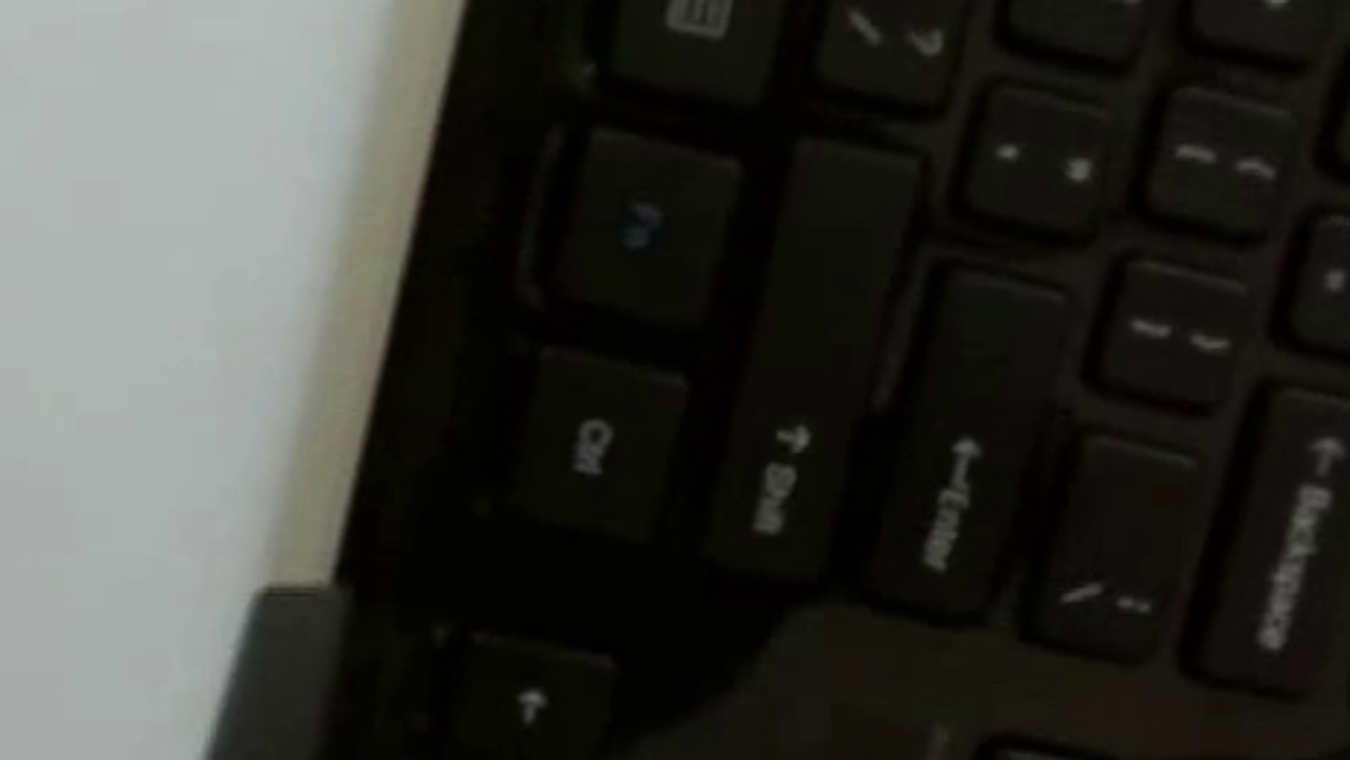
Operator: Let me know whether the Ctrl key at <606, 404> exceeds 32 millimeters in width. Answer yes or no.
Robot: no
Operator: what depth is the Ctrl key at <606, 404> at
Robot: 230 millimeters
